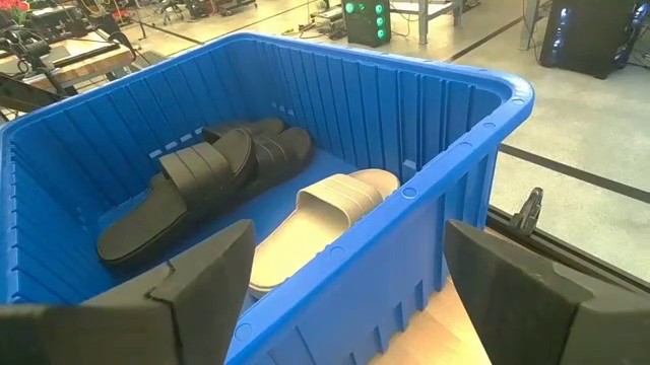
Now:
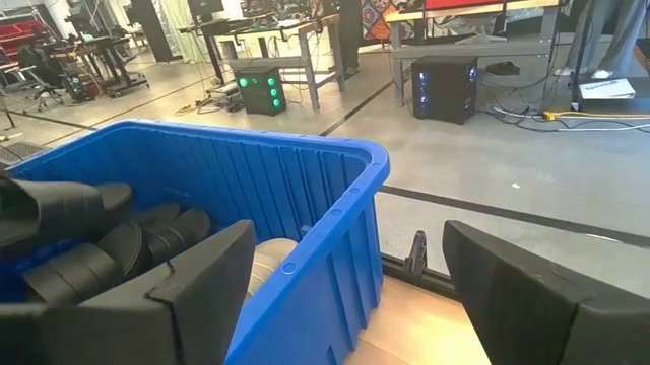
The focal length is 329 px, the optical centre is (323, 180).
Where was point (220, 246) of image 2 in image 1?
on the gripper
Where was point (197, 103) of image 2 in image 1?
[300, 28]
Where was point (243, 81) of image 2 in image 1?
[349, 6]
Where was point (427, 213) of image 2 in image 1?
[528, 176]
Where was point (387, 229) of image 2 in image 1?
hidden
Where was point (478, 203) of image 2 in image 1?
[599, 175]
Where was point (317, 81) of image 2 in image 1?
[430, 12]
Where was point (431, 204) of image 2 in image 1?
[536, 167]
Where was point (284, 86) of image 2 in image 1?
[392, 15]
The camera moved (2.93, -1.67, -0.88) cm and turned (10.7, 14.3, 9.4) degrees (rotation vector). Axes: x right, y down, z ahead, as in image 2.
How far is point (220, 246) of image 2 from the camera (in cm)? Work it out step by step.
Same point in image 1: it moves with the camera, so can't triangulate
Depth by eye ≈ 7.8 cm
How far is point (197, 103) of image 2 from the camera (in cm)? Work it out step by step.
Same point in image 1: (300, 28)
Lens distortion: small
Without the rotation = (300, 28) rotated by (-10.7, -14.3, -9.4) degrees = (199, 103)
Parallax in x = 199 - 197 = 2 px, too small to triangulate
Depth by eye ≈ 412.9 cm
